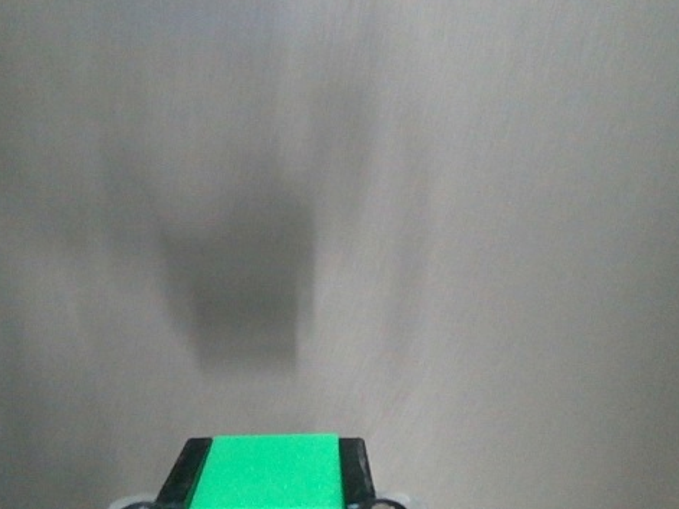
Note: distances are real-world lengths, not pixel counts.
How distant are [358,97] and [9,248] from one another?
130mm

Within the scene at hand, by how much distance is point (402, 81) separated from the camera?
0.187m

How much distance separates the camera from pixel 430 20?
0.184 m

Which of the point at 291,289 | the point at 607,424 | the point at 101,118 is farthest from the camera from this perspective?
the point at 607,424

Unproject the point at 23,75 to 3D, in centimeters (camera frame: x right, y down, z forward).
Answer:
(-10.1, -5.7, 17.5)

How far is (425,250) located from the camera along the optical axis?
20.2 cm

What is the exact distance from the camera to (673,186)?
204mm

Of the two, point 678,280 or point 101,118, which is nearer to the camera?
point 101,118

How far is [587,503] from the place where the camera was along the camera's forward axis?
233 millimetres

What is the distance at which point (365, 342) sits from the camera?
0.209 meters

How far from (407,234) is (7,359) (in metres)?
0.153

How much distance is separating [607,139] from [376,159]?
0.080m

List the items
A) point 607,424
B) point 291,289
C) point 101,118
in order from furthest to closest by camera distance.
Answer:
point 607,424, point 291,289, point 101,118

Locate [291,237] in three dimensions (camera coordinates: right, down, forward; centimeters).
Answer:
(-1.7, -0.6, 19.6)

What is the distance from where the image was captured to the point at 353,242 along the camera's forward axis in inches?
7.84

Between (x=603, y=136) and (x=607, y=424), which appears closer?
(x=603, y=136)

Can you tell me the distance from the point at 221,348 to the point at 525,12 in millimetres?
154

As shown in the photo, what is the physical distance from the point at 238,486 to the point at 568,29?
173 millimetres

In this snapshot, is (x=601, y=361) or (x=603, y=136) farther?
(x=601, y=361)

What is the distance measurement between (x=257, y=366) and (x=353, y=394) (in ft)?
0.127

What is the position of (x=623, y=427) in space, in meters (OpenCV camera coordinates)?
(0.114, 0.070, 0.225)

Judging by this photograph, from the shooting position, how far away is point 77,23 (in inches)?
6.84

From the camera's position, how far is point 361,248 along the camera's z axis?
200 mm
